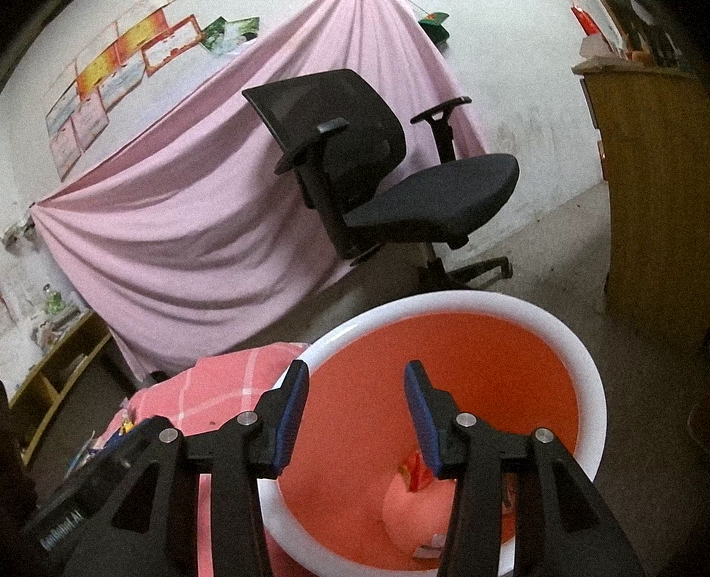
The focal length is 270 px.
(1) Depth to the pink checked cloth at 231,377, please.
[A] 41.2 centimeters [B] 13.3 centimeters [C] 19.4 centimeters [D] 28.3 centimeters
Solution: D
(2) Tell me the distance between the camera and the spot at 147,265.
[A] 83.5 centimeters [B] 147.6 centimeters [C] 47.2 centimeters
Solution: A
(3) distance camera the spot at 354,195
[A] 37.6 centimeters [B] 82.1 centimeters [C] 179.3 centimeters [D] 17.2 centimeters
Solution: B
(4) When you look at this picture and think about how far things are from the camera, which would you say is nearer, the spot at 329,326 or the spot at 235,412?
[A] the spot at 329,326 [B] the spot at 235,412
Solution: B
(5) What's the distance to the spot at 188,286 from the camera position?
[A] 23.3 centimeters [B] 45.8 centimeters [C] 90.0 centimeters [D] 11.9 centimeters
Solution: C
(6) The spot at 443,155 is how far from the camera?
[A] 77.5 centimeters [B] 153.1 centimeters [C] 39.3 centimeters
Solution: A
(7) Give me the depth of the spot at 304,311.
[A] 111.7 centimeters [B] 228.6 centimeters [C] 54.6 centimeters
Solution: A
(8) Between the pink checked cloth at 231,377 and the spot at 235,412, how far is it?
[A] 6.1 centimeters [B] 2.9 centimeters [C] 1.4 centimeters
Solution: A
